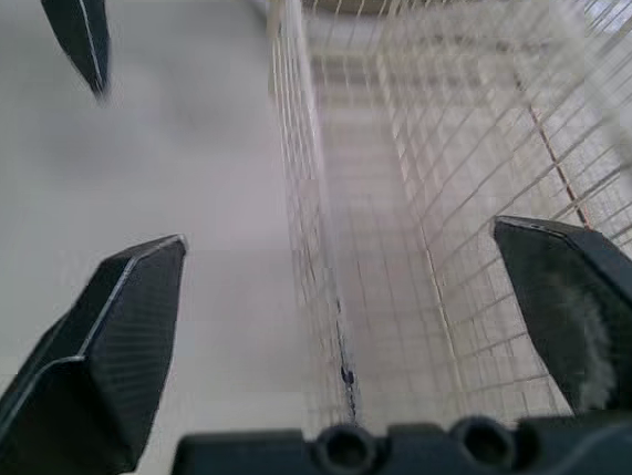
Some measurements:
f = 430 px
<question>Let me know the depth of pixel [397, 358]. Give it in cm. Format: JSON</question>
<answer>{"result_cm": 21.8}</answer>
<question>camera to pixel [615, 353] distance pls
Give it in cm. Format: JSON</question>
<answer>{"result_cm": 6.4}</answer>
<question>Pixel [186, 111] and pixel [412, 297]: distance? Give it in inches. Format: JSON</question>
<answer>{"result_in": 6.7}</answer>
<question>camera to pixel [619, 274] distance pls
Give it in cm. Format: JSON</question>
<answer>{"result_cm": 6.6}</answer>
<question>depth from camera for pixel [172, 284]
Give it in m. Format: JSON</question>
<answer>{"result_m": 0.092}</answer>
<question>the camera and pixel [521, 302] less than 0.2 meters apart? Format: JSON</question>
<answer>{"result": true}</answer>
